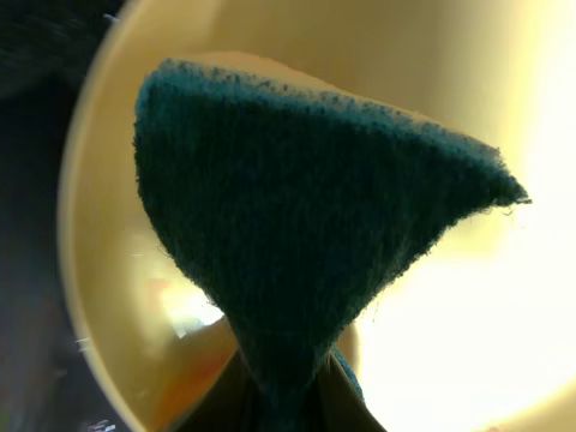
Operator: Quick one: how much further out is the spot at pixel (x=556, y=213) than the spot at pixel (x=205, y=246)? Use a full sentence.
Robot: The depth gap between the spot at pixel (x=205, y=246) and the farther spot at pixel (x=556, y=213) is 4.9 cm.
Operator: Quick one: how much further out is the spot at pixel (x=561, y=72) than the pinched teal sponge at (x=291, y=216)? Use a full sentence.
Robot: The depth gap between the pinched teal sponge at (x=291, y=216) and the farther spot at pixel (x=561, y=72) is 4.4 cm.
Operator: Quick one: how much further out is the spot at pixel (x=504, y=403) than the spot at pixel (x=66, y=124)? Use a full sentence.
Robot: The depth gap between the spot at pixel (x=66, y=124) and the farther spot at pixel (x=504, y=403) is 3.6 cm.
